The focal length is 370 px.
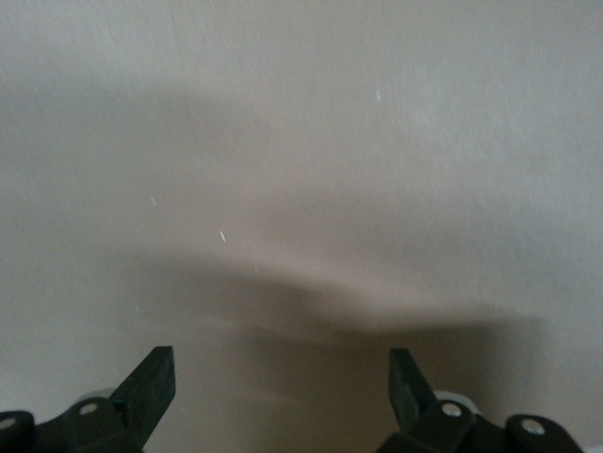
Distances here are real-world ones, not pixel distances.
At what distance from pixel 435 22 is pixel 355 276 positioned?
0.12 metres

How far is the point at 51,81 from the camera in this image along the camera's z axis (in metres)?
0.15

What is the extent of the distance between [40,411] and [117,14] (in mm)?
206

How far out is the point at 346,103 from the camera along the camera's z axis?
0.518 ft

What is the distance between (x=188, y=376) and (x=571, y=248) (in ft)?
0.68

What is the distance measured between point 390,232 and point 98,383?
0.17 meters

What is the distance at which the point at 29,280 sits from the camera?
6.98 inches

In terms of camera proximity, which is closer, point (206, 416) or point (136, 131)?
point (136, 131)

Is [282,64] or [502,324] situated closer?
[282,64]

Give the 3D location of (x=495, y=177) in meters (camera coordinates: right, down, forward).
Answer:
(0.089, -0.024, 0.169)

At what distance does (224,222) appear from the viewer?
172 mm

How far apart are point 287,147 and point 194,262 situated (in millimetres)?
71

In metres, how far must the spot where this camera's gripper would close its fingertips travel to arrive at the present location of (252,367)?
0.04

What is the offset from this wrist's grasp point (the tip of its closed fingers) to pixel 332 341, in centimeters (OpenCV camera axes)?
(2.5, -0.4, 2.7)

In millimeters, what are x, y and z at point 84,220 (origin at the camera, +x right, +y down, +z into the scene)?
(-103, -5, 169)

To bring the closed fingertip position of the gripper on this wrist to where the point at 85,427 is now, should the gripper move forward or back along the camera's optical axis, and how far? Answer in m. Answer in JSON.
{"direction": "back", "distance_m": 0.066}

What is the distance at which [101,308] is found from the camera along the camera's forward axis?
182 millimetres

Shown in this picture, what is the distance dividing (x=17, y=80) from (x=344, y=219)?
0.499 feet

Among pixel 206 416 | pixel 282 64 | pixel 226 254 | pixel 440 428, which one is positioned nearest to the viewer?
pixel 440 428

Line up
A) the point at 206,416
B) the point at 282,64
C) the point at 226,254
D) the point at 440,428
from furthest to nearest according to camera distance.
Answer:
the point at 206,416 > the point at 226,254 > the point at 282,64 > the point at 440,428

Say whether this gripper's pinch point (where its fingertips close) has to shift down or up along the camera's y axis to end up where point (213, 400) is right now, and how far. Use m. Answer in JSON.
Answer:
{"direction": "down", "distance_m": 0.031}

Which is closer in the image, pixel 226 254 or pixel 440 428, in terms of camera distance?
pixel 440 428

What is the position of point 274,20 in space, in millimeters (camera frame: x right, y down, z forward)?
(-12, -86, 148)

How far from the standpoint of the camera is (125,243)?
17.3 cm

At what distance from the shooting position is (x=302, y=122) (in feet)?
0.52

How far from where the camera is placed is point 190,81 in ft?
0.51

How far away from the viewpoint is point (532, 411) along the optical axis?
20.7 centimetres
